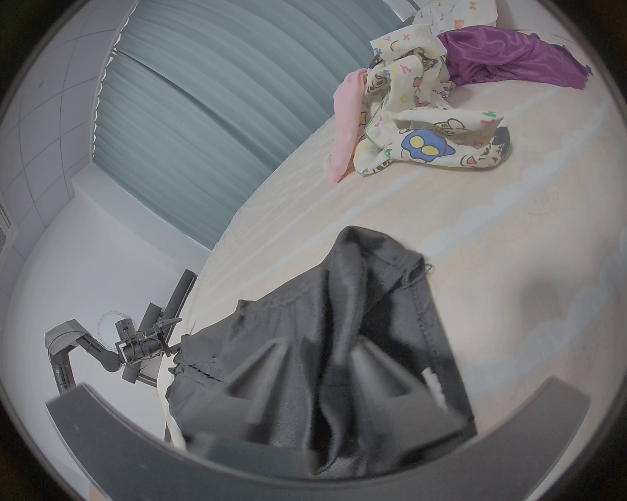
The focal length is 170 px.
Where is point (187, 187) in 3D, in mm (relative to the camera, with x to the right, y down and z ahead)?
(-1446, -726, 1598)

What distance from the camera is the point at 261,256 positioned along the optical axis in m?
0.296

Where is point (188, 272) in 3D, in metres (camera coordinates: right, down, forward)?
(-1.676, 0.298, 1.940)

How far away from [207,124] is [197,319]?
163.2cm

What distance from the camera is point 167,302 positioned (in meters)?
1.701

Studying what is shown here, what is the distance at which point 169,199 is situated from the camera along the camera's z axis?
1.662m

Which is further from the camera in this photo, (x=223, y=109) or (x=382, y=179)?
(x=223, y=109)

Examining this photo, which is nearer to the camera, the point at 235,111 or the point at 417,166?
the point at 417,166

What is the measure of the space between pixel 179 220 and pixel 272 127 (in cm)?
179.6

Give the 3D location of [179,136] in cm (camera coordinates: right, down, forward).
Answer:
(-129.8, -110.5, 116.9)

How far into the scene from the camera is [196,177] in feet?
5.017

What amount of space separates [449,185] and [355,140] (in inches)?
5.08

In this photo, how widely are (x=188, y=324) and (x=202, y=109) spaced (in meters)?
1.673

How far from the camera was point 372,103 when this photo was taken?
0.520 ft

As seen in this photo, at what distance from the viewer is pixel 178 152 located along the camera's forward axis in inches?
50.65

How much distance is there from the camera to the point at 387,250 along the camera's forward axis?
9.7 cm

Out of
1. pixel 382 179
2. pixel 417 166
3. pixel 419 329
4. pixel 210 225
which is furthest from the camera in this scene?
pixel 210 225

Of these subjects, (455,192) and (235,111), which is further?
(235,111)

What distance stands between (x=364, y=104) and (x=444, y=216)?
17.0 cm

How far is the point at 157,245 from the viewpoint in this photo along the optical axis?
5.763 ft

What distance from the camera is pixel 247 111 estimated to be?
3.613 feet

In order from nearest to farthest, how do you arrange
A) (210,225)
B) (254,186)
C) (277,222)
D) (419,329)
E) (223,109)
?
(419,329) < (277,222) < (223,109) < (254,186) < (210,225)

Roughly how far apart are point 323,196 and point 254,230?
0.941 ft
